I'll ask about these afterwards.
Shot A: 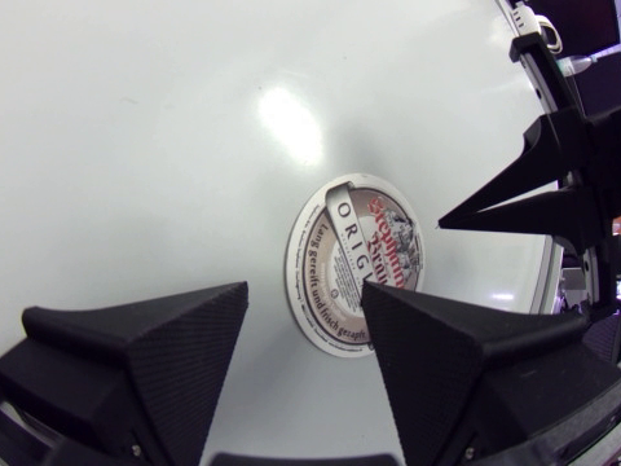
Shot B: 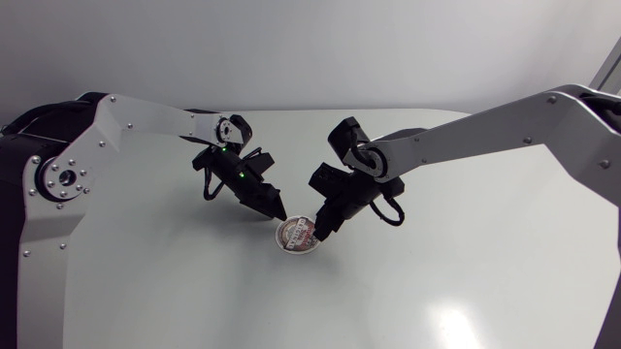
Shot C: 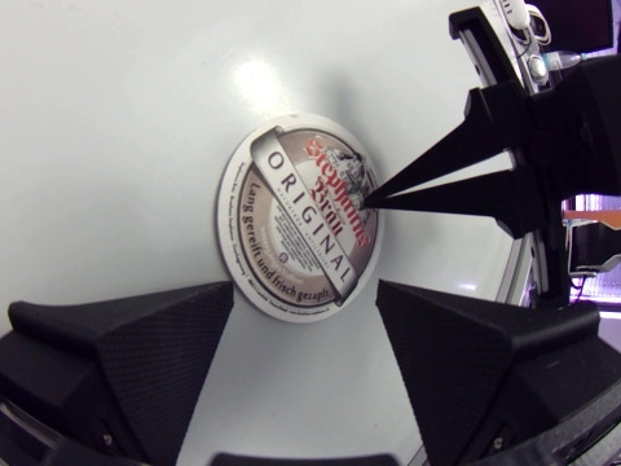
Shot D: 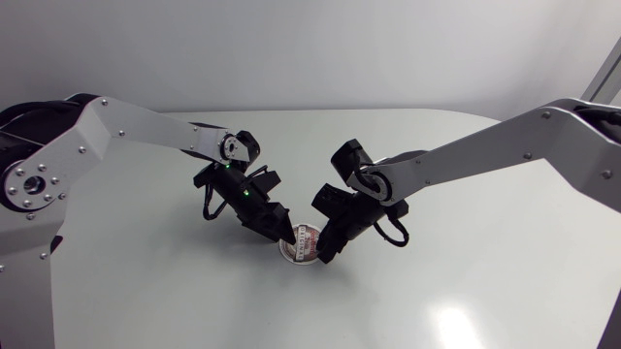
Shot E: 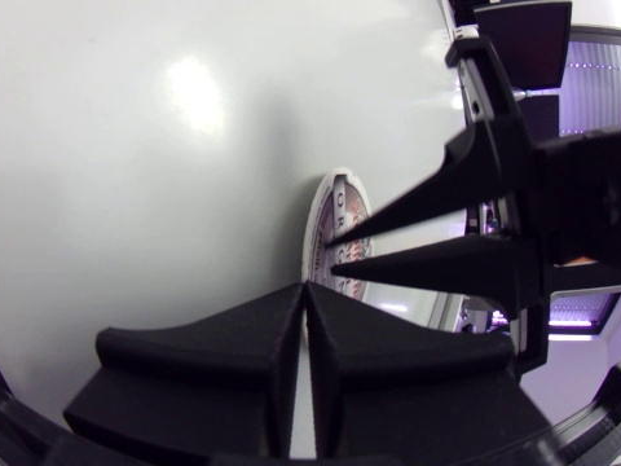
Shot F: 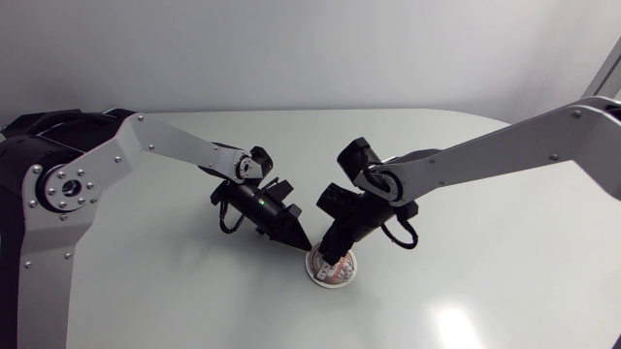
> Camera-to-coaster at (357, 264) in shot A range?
15.3 centimetres from the camera.
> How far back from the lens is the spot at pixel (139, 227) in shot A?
That's 9.8 centimetres.
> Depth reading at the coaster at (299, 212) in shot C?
Approximately 13.4 centimetres.
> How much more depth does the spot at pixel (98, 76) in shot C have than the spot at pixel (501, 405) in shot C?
3.0 centimetres behind.
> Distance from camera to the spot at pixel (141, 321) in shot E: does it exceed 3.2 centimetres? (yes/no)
yes
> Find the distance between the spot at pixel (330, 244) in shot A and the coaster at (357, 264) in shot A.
2.1 centimetres
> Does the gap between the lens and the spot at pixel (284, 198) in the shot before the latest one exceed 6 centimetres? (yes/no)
yes
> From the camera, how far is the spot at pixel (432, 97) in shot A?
I'd say 20.8 centimetres.
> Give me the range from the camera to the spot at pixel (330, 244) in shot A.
14.5 centimetres.
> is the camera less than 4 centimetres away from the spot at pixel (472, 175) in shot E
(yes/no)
no
